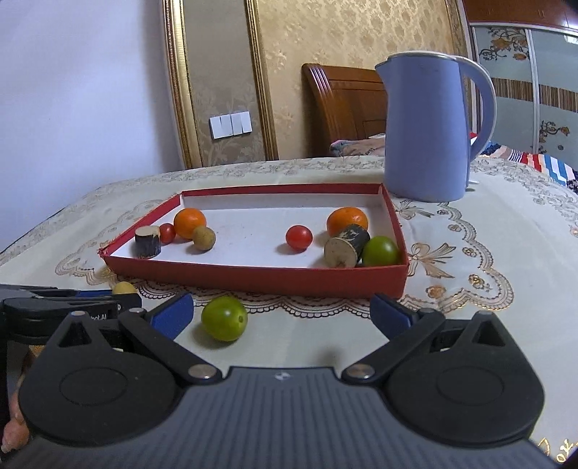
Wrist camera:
Tell me the distance between the lavender kettle at (426, 126) and the smooth green fruit at (224, 318). I need it in millimetres.
366 mm
How wide must the gripper open to fit around the smooth green fruit at (224, 318)? I need it in millimetres.
33 mm
Depth reading at the lavender kettle at (426, 126)? I need it in millimetres.
334 mm
